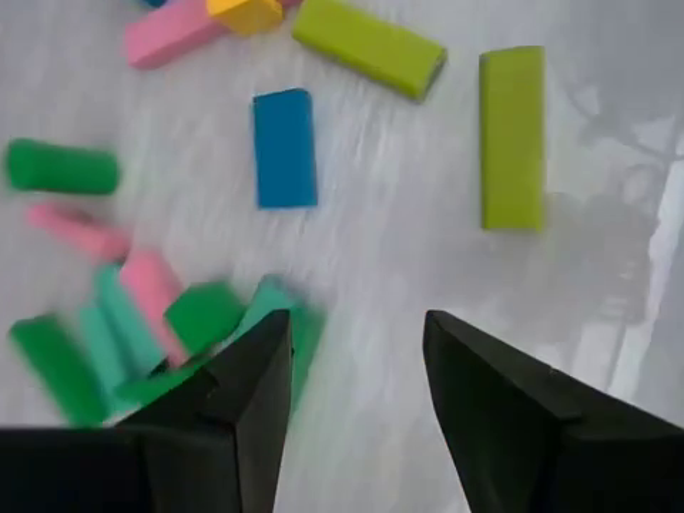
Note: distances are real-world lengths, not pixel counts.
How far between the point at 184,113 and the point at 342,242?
0.133 m

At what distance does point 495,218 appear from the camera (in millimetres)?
210

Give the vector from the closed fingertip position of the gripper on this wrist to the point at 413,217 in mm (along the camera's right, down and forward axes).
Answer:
(33, -38, 127)

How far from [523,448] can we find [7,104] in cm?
42.8

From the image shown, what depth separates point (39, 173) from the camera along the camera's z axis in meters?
0.247

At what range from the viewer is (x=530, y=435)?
6.5 cm

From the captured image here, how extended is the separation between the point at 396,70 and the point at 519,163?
0.232 ft

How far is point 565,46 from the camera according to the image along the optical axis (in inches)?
8.24

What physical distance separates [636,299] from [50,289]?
14.59 inches

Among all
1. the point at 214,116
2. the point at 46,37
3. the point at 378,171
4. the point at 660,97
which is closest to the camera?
the point at 660,97

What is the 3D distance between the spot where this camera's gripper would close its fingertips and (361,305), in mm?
139

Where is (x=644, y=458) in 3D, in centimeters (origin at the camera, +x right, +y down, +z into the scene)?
(2.9, 1.9, 4.7)

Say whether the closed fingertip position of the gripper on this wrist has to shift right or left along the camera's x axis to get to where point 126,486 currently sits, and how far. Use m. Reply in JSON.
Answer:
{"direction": "left", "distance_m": 0.019}

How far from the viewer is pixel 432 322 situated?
10.3cm

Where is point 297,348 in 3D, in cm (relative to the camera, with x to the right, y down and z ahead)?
(-2.4, 4.8, 24.0)

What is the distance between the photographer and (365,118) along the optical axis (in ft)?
0.795

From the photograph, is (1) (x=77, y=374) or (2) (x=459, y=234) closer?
(2) (x=459, y=234)

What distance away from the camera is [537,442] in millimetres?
64

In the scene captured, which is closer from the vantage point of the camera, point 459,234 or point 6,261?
point 459,234

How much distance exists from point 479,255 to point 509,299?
2.5 cm

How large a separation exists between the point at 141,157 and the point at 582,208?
25.6 centimetres

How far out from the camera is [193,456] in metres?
0.047

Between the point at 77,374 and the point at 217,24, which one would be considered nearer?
the point at 217,24

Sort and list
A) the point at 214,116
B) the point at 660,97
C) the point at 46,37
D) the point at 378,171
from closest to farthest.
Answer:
1. the point at 660,97
2. the point at 378,171
3. the point at 214,116
4. the point at 46,37

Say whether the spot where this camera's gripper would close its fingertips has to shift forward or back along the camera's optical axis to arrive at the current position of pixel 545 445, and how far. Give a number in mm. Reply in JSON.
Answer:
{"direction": "back", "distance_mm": 48}

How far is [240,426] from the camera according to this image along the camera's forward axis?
6.4 cm

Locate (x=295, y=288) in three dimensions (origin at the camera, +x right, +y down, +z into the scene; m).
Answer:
(-0.027, 0.018, 0.261)
